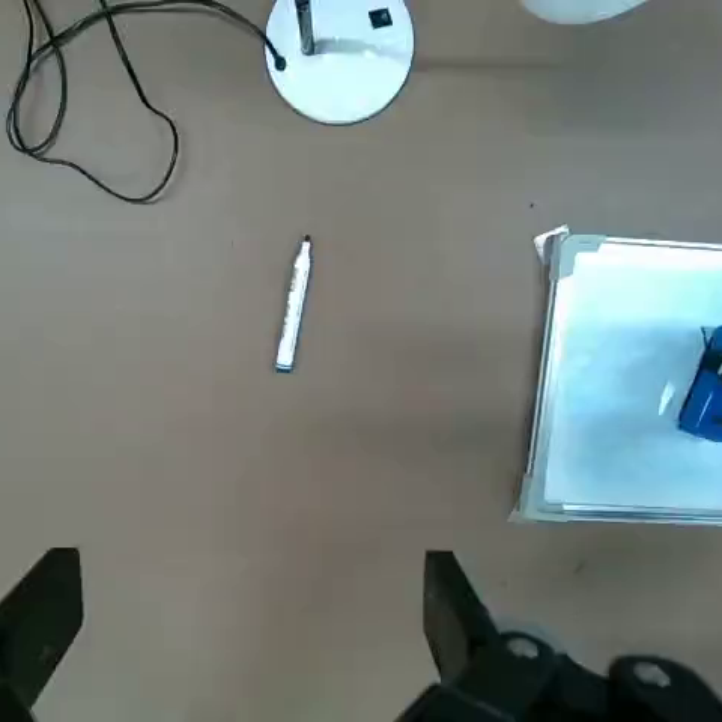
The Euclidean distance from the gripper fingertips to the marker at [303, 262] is 445 millimeters.
